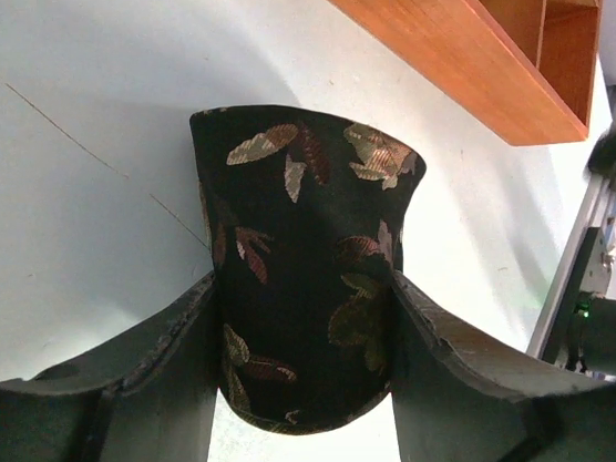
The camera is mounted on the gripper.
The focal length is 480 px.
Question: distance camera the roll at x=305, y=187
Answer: Close to 4.2 in.

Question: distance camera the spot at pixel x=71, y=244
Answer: Close to 5.2 in.

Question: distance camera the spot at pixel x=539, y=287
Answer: Close to 14.7 in.

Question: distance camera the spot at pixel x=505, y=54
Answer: Close to 8.4 in.

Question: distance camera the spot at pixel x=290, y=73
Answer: Close to 7.3 in.

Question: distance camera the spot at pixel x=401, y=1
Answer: Close to 7.4 in.

